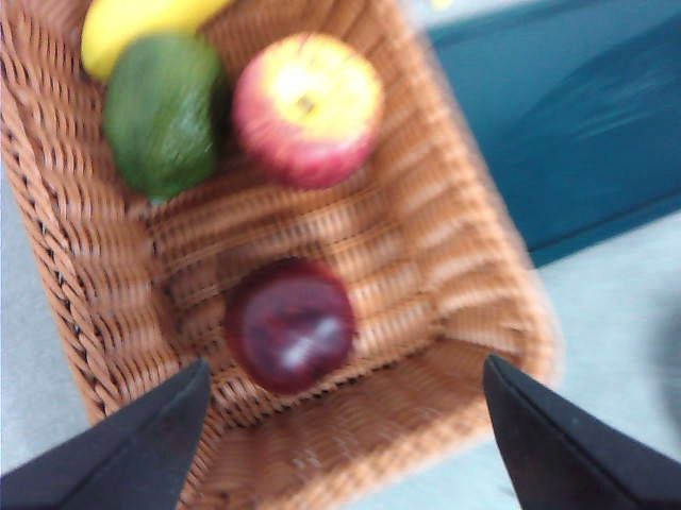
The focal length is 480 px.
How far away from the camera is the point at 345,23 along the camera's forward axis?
26.8 centimetres

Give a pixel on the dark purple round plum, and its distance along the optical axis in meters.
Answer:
[291,324], 0.200 meters

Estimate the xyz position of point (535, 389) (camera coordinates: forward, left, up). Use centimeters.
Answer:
(10.1, -3.9, -2.8)

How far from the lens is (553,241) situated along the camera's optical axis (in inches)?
11.47

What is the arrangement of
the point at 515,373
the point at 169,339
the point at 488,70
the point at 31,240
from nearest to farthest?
the point at 515,373 < the point at 31,240 < the point at 169,339 < the point at 488,70

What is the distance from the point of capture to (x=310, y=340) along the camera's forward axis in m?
0.200

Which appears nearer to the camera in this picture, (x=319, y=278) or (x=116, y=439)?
(x=116, y=439)

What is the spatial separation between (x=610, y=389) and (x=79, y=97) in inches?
13.08

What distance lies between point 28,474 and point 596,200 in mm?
309

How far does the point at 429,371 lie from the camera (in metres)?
0.248

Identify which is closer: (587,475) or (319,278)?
(587,475)

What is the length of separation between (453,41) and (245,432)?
0.261 m

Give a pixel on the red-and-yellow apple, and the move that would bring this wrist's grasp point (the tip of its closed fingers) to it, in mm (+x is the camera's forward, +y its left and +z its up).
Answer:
[306, 105], offset (87, 19, 95)

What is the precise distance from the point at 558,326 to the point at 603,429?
21.5 cm

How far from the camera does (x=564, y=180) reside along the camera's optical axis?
29.8 cm

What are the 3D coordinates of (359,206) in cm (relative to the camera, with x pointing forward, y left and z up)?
(27.4, -0.6, 2.8)

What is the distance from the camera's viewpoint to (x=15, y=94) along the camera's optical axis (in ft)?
0.698

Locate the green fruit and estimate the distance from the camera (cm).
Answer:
[163,112], 21.5 cm

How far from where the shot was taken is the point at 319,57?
21.2 cm

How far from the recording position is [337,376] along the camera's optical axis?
10.24 inches
